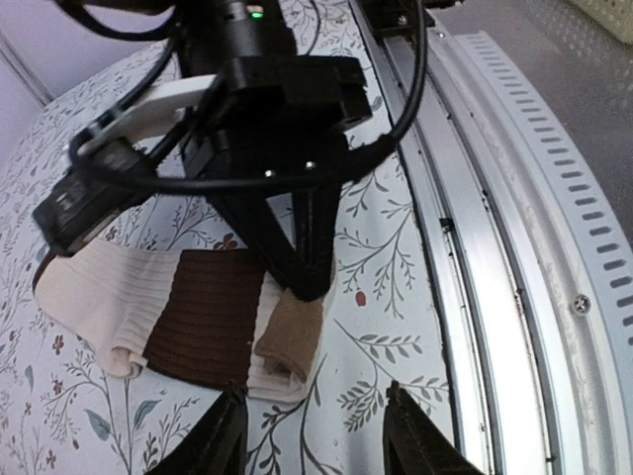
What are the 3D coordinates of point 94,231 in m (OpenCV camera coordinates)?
(-0.085, -0.001, 0.112)

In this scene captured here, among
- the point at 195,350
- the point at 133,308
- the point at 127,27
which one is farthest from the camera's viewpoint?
the point at 127,27

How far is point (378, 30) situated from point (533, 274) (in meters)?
0.282

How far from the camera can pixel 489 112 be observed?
0.217 m

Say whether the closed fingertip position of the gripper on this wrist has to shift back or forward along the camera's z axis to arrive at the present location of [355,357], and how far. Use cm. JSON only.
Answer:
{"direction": "forward", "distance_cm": 6.4}

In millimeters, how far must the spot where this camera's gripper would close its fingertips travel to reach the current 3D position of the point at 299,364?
44

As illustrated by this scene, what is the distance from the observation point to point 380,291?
0.565 feet

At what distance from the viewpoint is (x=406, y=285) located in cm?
17.0

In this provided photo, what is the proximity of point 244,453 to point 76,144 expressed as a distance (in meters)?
0.119

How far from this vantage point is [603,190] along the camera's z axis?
0.160m

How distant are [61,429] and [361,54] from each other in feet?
1.349

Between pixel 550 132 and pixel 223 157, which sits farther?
pixel 550 132

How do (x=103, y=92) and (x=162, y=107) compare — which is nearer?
(x=162, y=107)

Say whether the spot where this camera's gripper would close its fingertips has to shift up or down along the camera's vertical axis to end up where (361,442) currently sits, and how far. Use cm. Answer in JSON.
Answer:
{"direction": "down", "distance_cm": 4.5}

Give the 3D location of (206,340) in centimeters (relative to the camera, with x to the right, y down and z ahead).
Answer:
(-6.0, 6.1, 17.7)

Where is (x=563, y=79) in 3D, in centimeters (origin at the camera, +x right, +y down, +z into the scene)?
(21.7, -13.3, 21.7)

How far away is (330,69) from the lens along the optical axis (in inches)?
4.89

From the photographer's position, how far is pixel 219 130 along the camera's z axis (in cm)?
13.5

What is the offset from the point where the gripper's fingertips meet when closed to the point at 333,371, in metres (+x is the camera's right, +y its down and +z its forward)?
(0.010, 0.016, 0.062)

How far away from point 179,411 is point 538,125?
0.300 m

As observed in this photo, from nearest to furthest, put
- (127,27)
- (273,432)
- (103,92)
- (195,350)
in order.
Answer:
1. (273,432)
2. (195,350)
3. (103,92)
4. (127,27)

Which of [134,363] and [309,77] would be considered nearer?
[309,77]

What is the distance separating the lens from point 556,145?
18.6cm

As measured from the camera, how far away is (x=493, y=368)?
0.136 m

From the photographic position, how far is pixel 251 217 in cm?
14.3

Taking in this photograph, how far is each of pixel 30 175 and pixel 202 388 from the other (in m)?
0.476

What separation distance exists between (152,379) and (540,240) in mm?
240
